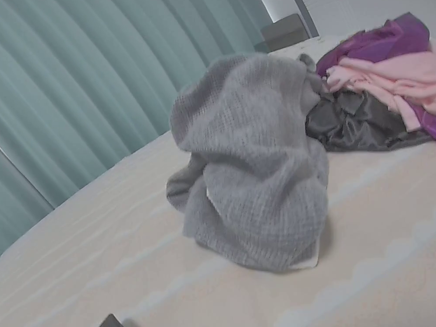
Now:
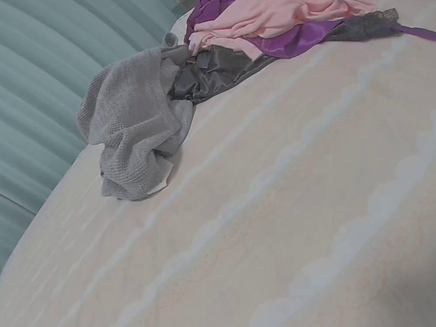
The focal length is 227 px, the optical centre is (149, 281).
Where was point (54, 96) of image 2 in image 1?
[111, 93]
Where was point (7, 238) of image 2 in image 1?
[17, 223]
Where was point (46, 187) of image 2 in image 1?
[75, 185]
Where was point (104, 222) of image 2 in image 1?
[171, 276]
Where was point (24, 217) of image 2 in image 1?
[40, 207]
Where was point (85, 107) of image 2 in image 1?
[193, 93]
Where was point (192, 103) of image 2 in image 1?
[325, 149]
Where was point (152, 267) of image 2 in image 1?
out of view
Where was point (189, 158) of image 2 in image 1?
[351, 235]
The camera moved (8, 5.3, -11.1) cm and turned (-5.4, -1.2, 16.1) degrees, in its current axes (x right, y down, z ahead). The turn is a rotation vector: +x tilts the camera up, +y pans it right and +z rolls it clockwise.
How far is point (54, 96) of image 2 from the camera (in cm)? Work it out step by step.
In image 1: (111, 93)
Lens distortion: too large to triangulate
Estimated depth ≈ 103.1 cm
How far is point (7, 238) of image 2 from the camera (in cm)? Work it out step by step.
In image 1: (17, 223)
Lens distortion: too large to triangulate
Estimated depth ≈ 158.3 cm
